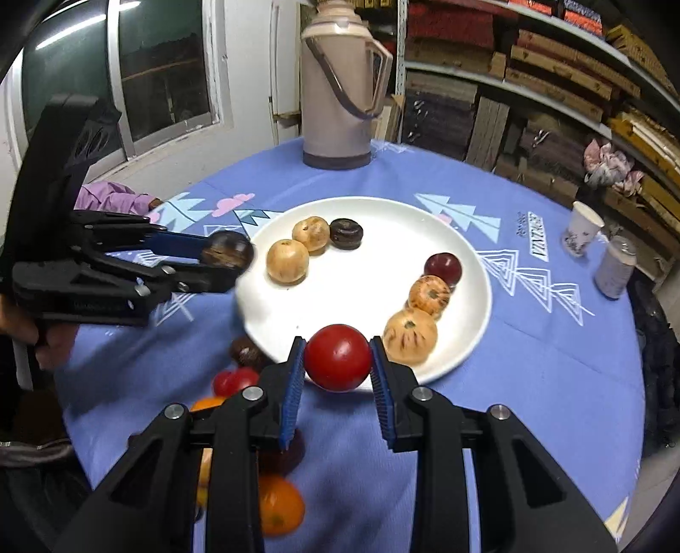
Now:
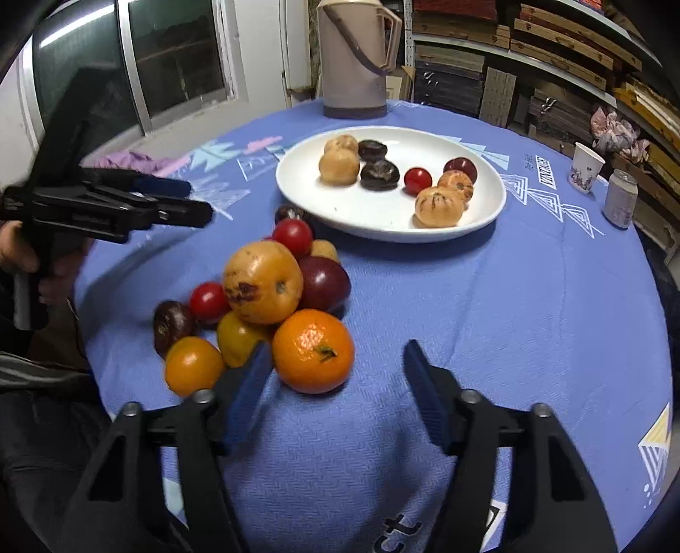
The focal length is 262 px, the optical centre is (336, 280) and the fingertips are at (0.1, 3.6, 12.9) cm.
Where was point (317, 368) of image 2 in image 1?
[272, 530]
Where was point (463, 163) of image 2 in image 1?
[446, 262]
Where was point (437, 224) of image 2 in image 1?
[404, 358]
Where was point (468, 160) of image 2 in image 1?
[454, 256]
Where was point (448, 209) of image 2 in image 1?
[418, 348]
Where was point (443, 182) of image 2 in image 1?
[416, 297]
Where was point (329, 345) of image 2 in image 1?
[281, 515]
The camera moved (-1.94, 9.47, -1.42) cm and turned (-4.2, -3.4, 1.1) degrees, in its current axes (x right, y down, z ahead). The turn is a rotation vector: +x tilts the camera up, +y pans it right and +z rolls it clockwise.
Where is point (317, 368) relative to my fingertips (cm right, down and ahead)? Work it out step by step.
Same point in image 1: (272, 530)
Lens distortion: too large to triangulate
Depth ≈ 12.1 cm
Right of the camera ≈ -0.9 cm
Down from the camera ≈ 4.3 cm
From the fingertips = (right, down, depth) − fingertips = (-0.9, 4.3, 12.1) − (0.1, 3.6, 12.9) = (-1.0, 0.7, -0.8) cm
Would closing now pinch that exact spot? yes
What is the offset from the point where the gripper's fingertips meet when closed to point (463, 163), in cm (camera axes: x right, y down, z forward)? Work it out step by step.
Same point in image 1: (446, 262)
Lens distortion: too large to triangulate
Depth ≈ 24.3 cm
Right of the camera ≈ 14.0 cm
Down from the camera ≈ -12.9 cm
From the fingertips = (right, down, depth) − fingertips = (14.0, -12.9, 24.3) − (0.1, 3.6, 12.9) = (13.9, -16.5, 11.4) cm
Would closing now pinch that exact spot? no
